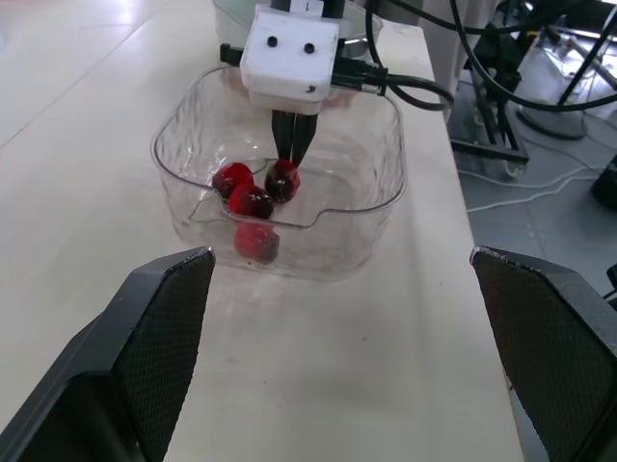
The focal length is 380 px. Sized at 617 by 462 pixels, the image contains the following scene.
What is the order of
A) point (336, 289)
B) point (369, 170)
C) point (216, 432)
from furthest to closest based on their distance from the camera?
point (369, 170) > point (336, 289) > point (216, 432)

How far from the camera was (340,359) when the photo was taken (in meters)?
0.219

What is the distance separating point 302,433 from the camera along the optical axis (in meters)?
0.188

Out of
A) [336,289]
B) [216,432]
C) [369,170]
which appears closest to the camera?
[216,432]

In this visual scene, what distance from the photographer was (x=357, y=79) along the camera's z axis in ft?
0.750

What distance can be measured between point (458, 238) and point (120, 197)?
0.263 metres

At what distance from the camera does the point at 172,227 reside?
262 millimetres

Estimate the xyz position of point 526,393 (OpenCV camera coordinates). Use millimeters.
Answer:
(44, 33, 76)

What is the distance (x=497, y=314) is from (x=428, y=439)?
0.455 feet

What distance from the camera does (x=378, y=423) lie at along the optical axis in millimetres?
196

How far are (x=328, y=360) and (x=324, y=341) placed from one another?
0.039 feet

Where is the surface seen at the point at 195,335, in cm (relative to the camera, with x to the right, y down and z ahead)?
(-2.6, 2.4, 8.6)

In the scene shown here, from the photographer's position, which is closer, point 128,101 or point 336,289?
point 336,289

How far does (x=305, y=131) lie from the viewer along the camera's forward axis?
0.269m

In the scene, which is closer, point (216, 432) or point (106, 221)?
point (216, 432)

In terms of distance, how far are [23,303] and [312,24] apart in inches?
8.83

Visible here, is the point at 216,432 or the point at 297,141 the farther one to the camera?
the point at 297,141

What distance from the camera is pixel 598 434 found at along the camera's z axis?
6.1 centimetres

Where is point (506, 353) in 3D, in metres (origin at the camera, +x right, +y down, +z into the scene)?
(0.044, 0.027, 0.084)

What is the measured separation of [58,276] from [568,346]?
0.261 meters

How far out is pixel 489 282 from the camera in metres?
0.093

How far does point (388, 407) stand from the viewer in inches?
7.98
